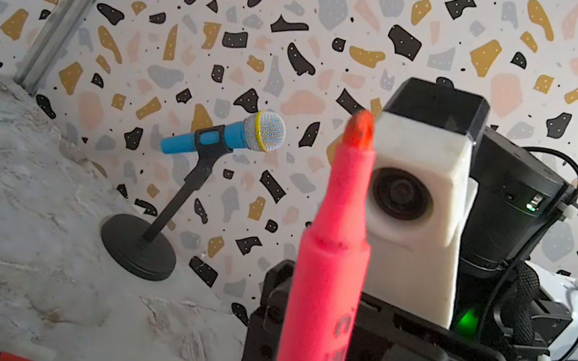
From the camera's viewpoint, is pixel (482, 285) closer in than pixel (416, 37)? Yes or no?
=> yes
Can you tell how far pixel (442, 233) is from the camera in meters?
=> ~0.137 m
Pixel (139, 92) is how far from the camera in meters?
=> ~0.820 m
